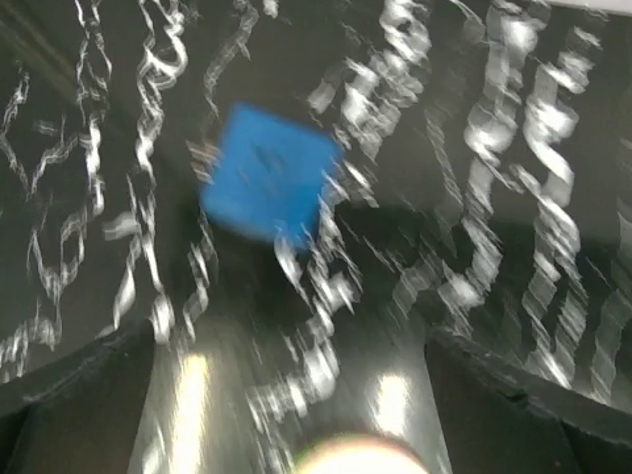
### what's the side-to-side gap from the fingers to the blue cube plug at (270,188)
Looks like 0.012 meters to the left.

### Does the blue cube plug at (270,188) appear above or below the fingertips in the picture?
The blue cube plug at (270,188) appears above the fingertips in the picture.

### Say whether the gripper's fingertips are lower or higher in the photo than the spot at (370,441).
The gripper's fingertips are higher in the photo.

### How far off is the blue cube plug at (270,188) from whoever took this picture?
It's 0.264 meters away.

